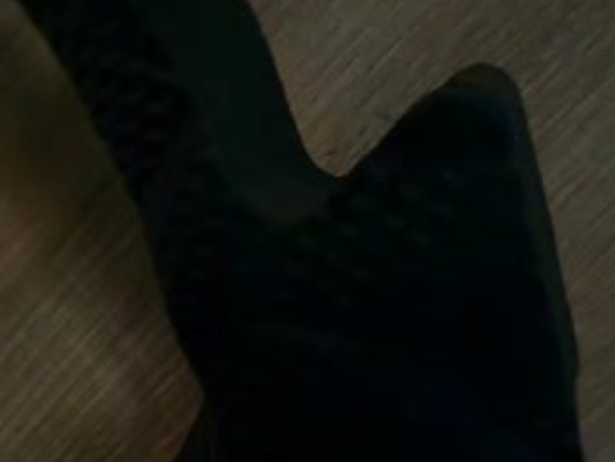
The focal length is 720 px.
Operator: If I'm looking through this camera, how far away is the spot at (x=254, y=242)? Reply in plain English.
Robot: In this image, the depth of the spot at (x=254, y=242) is roughly 0.060 m.
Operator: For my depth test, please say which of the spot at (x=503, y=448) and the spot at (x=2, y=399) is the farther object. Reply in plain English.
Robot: Of the spot at (x=503, y=448) and the spot at (x=2, y=399), the camera is farther from the spot at (x=2, y=399).
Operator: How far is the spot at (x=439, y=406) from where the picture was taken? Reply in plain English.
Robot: From the lens, the spot at (x=439, y=406) is about 0.065 m away.
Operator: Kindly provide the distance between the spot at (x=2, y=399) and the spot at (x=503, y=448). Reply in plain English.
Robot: Straight-line distance, the spot at (x=2, y=399) to the spot at (x=503, y=448): 0.102 m.
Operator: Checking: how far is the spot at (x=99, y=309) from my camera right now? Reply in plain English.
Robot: The spot at (x=99, y=309) sits 0.129 m from the camera.
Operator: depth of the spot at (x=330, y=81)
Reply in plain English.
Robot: Measured from the camera, the spot at (x=330, y=81) is 0.122 m away.
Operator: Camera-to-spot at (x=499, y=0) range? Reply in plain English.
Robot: From the lens, the spot at (x=499, y=0) is about 0.127 m away.
